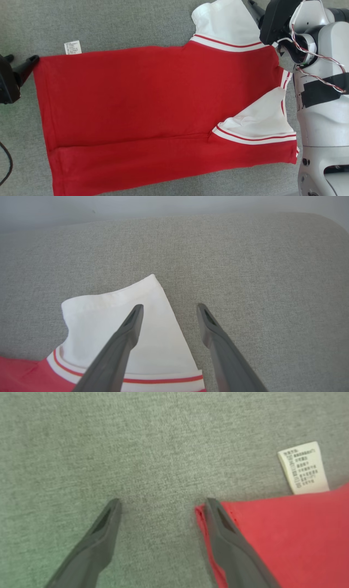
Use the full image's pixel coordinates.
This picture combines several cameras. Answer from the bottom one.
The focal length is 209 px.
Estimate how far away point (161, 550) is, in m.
0.103
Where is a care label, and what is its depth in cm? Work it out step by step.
Position in the image: (304, 467)
Edge pixels: (297, 445), (308, 492)
Apparent size = sqrt((308 - 297)**2 + (492 - 445)**2) = 48 px
Real size ~ 2.9 cm
Depth = focal length * real size / apparent size = 209 * 2.9 / 48 = 12.6 cm
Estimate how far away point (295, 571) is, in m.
0.119
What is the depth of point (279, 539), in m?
0.116
